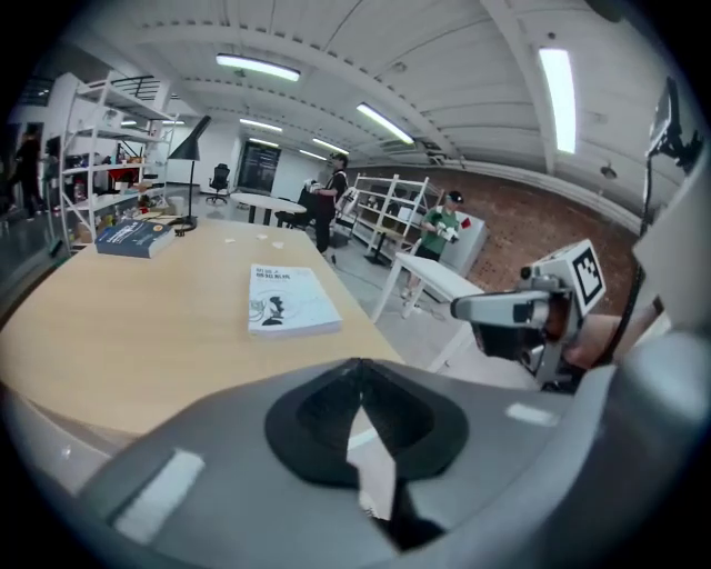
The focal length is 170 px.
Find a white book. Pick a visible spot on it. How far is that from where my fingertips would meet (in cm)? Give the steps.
Where the fingertips would meet: at (369, 355), depth ≈ 11.0 cm
White book: at (290, 299), depth ≈ 38.3 cm
Ahead = object depth − fingertip depth = 38.3 − 11.0 = 27.3 cm
Right of the fingertips ≈ -16.8 cm
Down from the fingertips ≈ -0.3 cm
Straight-line distance = √(ahead² + right² + down²) = √(27.3² + (-16.8)² + (-0.3)²) = 32.1 cm
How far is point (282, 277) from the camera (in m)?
0.45
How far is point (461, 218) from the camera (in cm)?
231.7
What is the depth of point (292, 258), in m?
0.64
